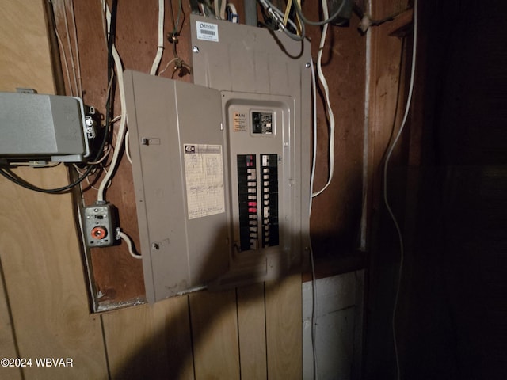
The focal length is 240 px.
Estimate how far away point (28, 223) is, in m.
0.63
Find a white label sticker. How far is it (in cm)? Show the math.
Pixel: (203, 180)
Opposite edges: (202, 144), (206, 215)
Size in the image = √((206 − 202)² + (215 − 144)²) = 71 px
Real size ≈ 19.2 cm
Distance = focal length × real size / size in the image = 240 × 19.2 / 71 = 64.9 cm
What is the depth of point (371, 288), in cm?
97.0
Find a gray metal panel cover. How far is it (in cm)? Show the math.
Pixel: (254, 88)
Opposite edges: (245, 26), (287, 268)
Size in the image = √((287 − 245)² + (268 − 26)²) = 246 px
Real size ≈ 73.5 cm
Distance = focal length × real size / size in the image = 240 × 73.5 / 246 = 71.7 cm
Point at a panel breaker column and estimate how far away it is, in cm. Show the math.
Pixel: (248, 202)
Opposite edges: (246, 154), (249, 249)
Size in the image = √((249 − 246)² + (249 − 154)²) = 95 px
Real size ≈ 29.0 cm
Distance = focal length × real size / size in the image = 240 × 29.0 / 95 = 73.3 cm
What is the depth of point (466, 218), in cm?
68.4
